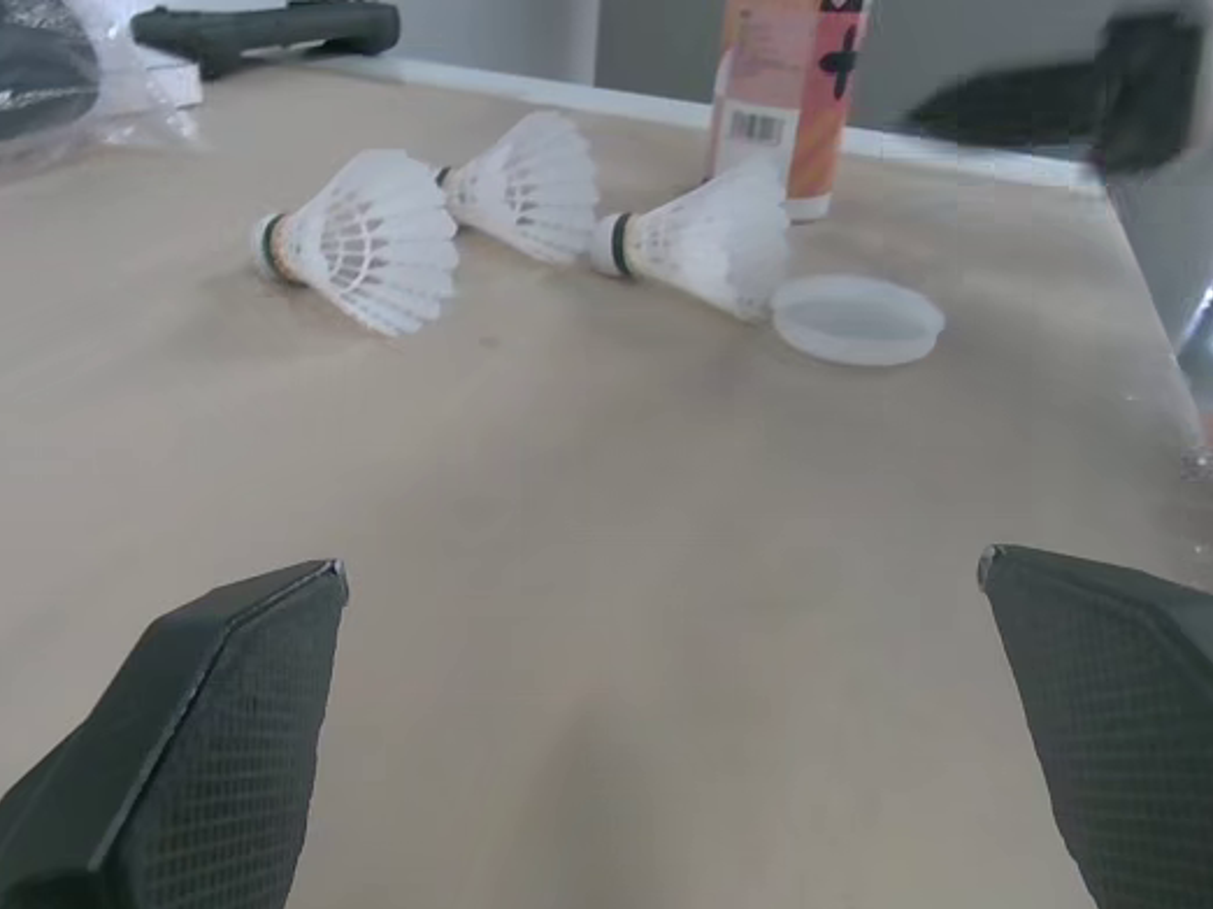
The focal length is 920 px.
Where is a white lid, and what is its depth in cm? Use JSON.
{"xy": [842, 319], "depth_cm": 35.9}
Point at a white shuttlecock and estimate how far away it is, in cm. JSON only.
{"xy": [370, 245], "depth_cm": 31.1}
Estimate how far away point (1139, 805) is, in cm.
7.2
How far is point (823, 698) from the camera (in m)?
0.199
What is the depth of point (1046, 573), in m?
0.089
